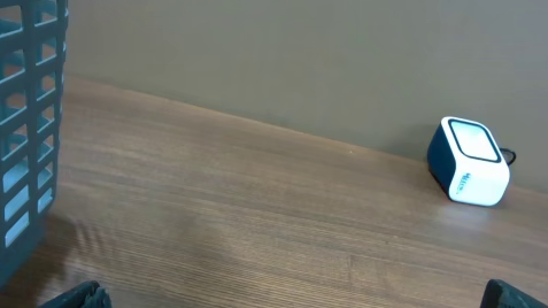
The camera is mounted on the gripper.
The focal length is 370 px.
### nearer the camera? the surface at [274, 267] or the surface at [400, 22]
surface at [274, 267]

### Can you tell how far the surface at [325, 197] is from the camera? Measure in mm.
466

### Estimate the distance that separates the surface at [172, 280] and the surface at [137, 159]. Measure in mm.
196

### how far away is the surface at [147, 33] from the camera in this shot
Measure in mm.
603

